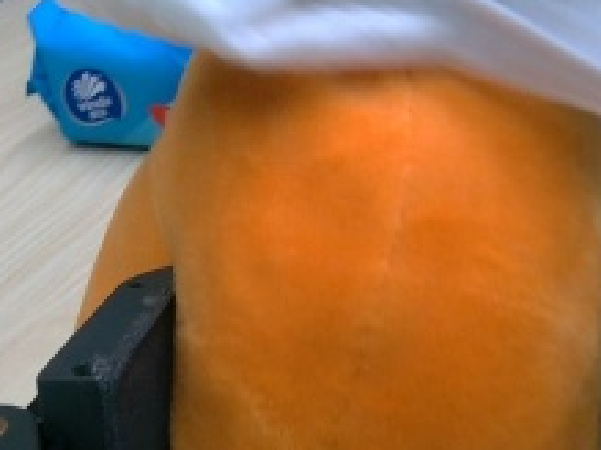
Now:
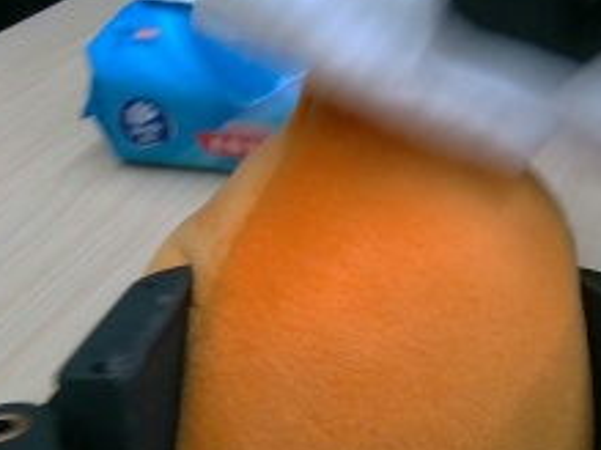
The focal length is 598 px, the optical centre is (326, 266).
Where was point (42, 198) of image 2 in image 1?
out of view
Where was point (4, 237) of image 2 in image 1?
out of view
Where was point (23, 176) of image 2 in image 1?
out of view
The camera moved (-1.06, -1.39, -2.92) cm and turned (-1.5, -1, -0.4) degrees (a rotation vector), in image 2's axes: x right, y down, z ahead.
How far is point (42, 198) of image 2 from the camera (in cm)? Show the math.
Same point in image 1: out of view, so can't triangulate
Depth ≈ 33.2 cm
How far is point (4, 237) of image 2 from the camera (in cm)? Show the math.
Same point in image 1: out of view, so can't triangulate
Depth ≈ 31.1 cm
